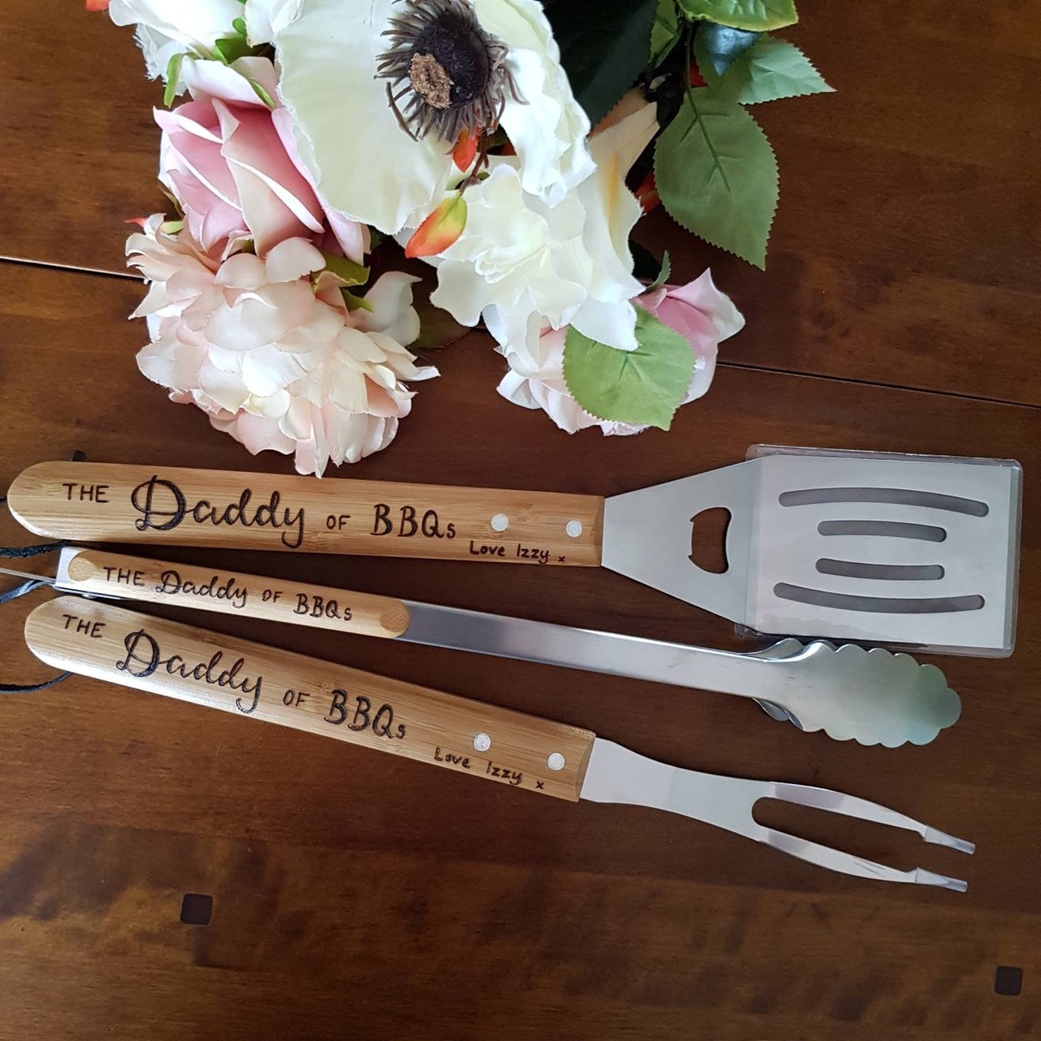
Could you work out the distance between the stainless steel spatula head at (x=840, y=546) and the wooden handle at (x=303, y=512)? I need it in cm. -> ~21.6 cm
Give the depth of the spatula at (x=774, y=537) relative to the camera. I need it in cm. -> ~53.3 cm
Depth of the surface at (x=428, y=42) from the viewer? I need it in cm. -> ~34.8 cm
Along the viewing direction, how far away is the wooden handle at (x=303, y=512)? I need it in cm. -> ~50.1 cm
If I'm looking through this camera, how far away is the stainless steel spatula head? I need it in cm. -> ~53.7 cm
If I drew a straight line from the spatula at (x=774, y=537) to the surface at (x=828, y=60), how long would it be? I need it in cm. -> ~19.4 cm
